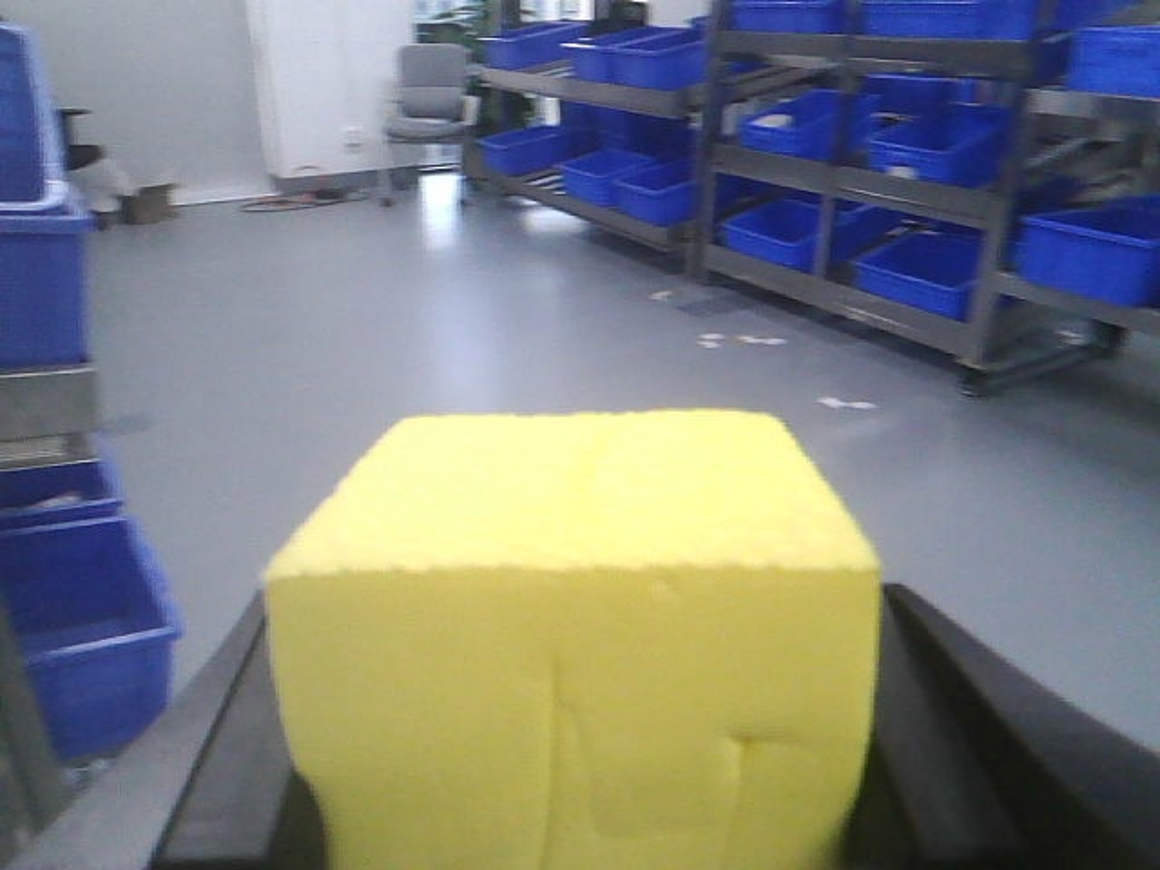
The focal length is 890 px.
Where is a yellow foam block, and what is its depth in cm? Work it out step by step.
Pixel: (575, 600)
Edge pixels: (270, 639), (878, 639)
Span in pixels = 878 - 270 = 608 px
Actual span ≈ 5.3 cm
Distance = focal length · actual span / span in pixels = 890 · 5.3 / 608 = 7.8 cm
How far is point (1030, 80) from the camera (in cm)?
240.1
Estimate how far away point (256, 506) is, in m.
2.075
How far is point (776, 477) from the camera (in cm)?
9.0
